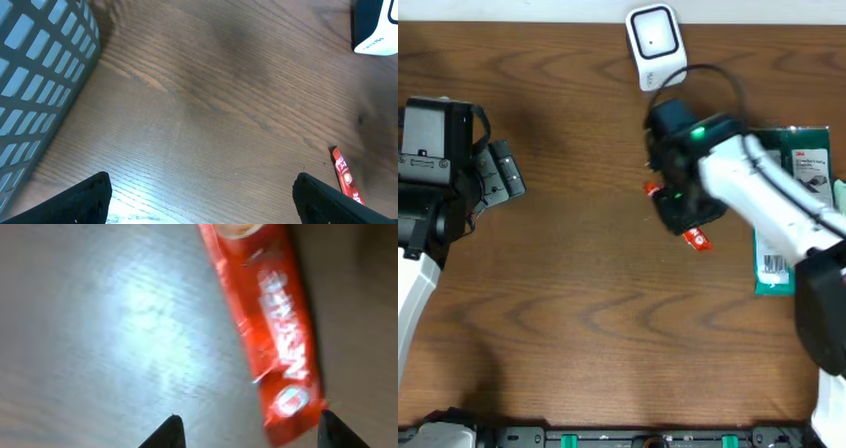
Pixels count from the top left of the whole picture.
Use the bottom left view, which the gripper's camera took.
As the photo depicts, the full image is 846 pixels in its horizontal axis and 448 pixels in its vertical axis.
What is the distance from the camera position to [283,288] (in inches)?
4.94

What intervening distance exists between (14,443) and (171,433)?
158 millimetres

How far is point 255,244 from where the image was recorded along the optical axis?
0.118 metres

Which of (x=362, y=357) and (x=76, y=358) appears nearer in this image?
(x=362, y=357)

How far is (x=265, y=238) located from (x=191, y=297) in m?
0.041

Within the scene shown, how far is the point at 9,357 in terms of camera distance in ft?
0.573

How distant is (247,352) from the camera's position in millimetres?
147

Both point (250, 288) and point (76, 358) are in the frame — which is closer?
point (250, 288)

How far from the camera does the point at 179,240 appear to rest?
0.131 m

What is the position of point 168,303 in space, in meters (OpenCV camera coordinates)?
(-0.013, -0.014, 0.145)

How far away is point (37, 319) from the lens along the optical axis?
6.33 inches

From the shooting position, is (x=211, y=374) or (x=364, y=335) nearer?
(x=364, y=335)

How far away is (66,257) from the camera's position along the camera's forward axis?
0.143 metres

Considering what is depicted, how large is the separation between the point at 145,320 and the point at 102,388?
4.7cm

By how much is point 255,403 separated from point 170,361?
47mm

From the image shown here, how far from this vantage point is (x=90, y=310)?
154mm

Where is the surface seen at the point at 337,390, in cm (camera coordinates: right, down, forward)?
(6.7, 2.6, 15.1)
